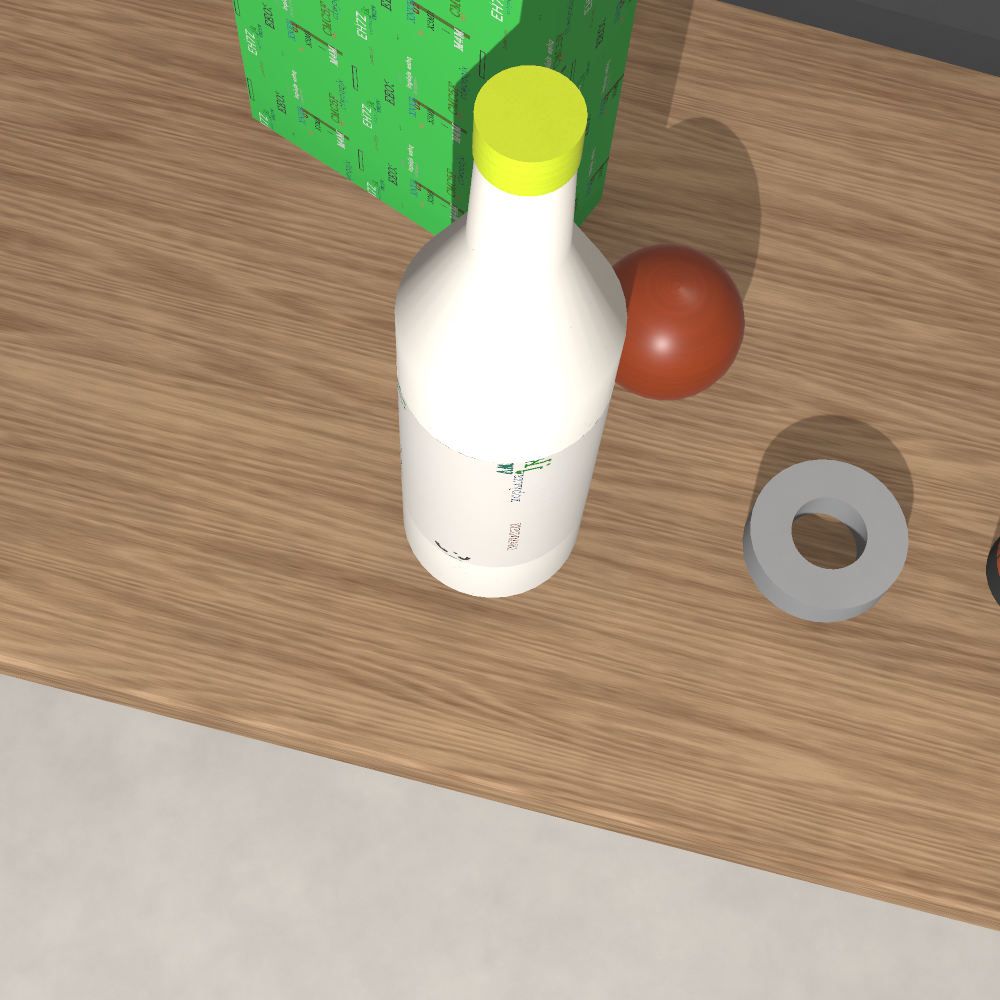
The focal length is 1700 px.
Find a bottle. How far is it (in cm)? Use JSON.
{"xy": [507, 351], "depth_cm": 52.1}
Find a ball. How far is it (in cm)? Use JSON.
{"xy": [677, 322], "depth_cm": 69.3}
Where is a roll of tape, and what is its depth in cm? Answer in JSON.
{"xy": [841, 502], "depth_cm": 71.8}
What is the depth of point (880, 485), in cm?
71.9
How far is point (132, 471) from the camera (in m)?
0.729
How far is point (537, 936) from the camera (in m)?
1.341
